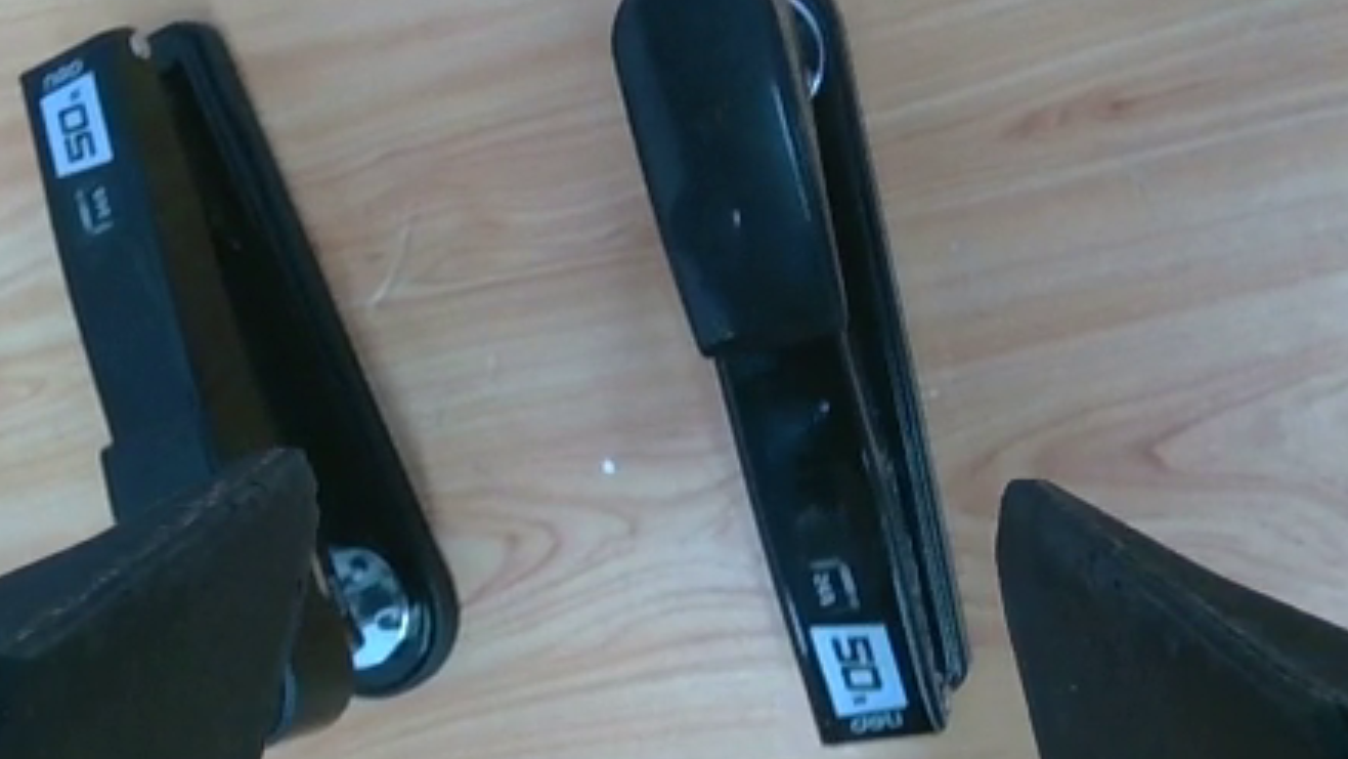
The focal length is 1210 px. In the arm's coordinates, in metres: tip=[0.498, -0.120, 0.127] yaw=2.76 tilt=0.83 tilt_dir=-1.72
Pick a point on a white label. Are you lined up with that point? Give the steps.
White label: pixel (858, 656)
Going straight down, the gripper lands at: (738, 427)
Error right in the image ≈ 0.020 m
Error up in the image ≈ -0.043 m
Image right, in the arm's axes = (cos(yaw), sin(yaw)) = (cos(2.76), sin(2.76)) = (-0.928, 0.372)
Image up, in the arm's axes = (-sin(yaw), cos(yaw)) = (-0.372, -0.928)
Move = error right × image right + error up × image up = 0.020 × (-0.928, 0.372) + (-0.043) × (-0.372, -0.928) = (-0.003, 0.047) m
New position = tip + move = (0.498, -0.120) + (-0.003, 0.047) = (0.495, -0.073) m
Length of the move = √((-0.003)² + 0.047²) = 0.047 m
Lined up (within 0.02 m)? 0.047 ≥ 0.02, so no
